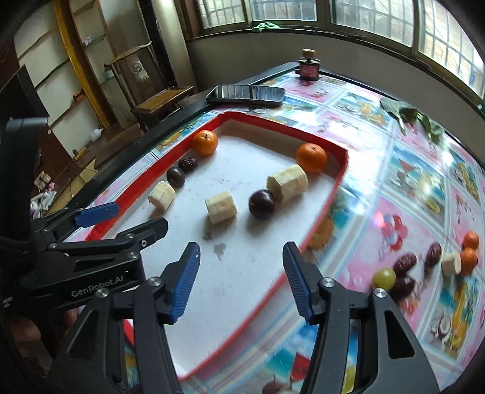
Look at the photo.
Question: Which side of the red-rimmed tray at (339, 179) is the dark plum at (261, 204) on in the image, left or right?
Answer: Left

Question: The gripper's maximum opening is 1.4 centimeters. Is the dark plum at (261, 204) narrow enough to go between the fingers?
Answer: No

